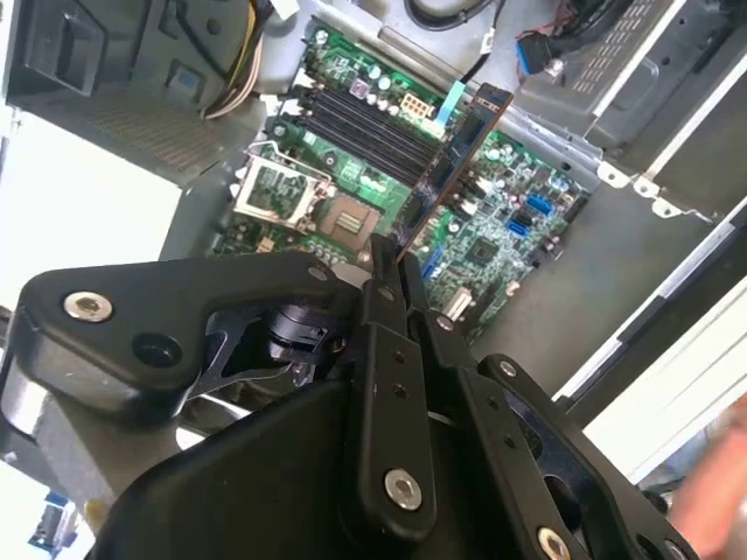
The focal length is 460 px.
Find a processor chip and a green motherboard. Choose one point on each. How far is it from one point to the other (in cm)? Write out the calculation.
Processor chip: pixel (348, 222), depth: about 38.1 cm
Green motherboard: pixel (330, 180), depth: about 36.5 cm
Difference in the image plane: about 3.4 cm
Depth difference = 38.1 - 36.5 = 1.6 cm
Distance = sqrt(difference in the image plane^2 + depth difference^2) = sqrt(3.4^2 + 1.6^2) = 3.8 cm
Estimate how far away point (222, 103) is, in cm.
33.0
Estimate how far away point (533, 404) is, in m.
0.105
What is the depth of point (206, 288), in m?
0.088
